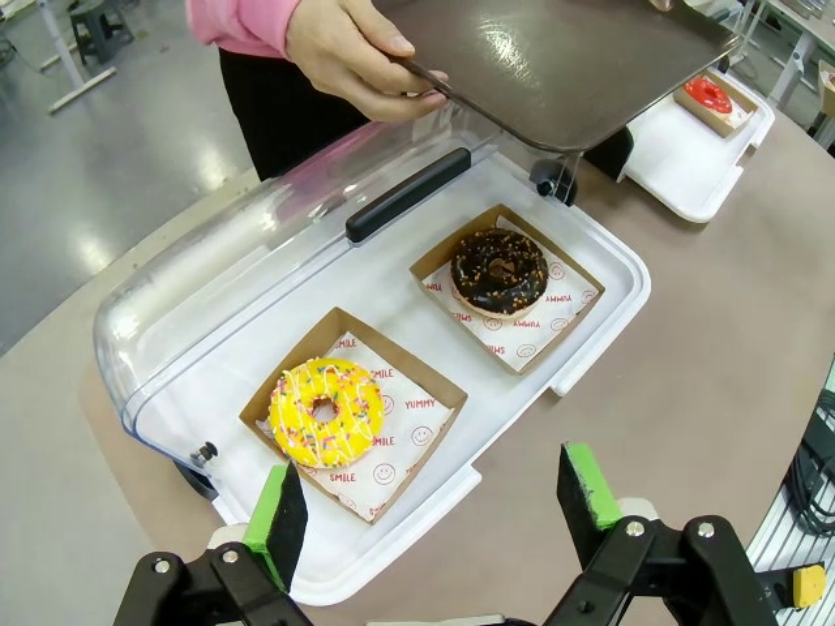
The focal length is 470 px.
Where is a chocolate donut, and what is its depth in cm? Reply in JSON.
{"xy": [500, 268], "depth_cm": 43.6}
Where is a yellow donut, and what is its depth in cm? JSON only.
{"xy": [311, 442], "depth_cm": 35.3}
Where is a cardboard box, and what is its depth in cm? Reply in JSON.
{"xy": [337, 322], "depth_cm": 41.3}
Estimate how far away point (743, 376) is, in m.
0.424
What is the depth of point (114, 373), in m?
0.240
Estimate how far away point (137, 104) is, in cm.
206.0
